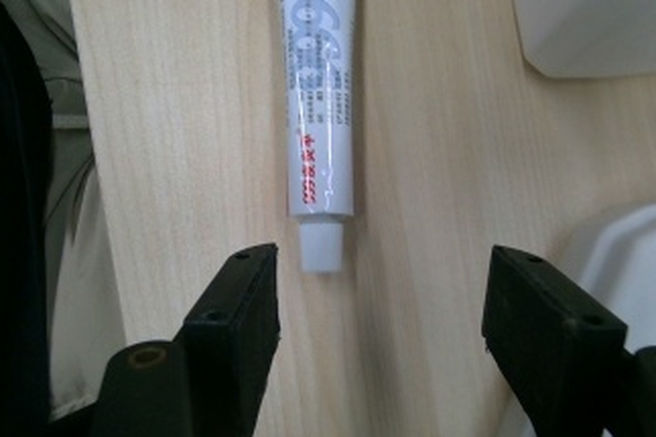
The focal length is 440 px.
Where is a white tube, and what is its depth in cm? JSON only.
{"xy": [315, 108], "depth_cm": 14.1}
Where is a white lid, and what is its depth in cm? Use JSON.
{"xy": [319, 232], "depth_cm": 14.2}
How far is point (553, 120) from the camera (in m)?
0.16
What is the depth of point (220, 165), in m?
0.16
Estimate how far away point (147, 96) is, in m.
0.16
